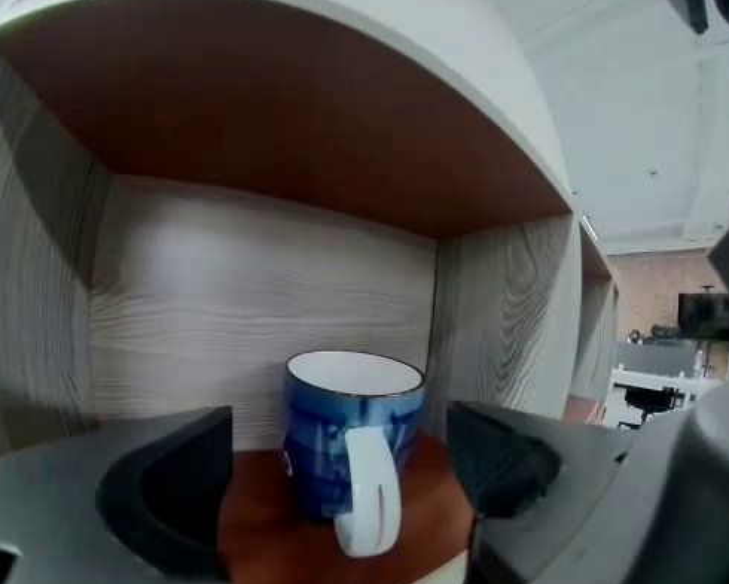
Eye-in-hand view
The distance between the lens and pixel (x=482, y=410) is 6.5 centimeters.
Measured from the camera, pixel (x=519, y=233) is 15.2 centimeters away.
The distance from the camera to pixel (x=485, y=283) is 17.7 centimeters.
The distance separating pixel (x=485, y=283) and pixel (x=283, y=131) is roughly 17.8 centimeters.
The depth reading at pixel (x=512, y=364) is 14.8 centimeters.
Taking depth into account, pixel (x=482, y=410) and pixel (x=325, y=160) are 13.9 centimeters apart.
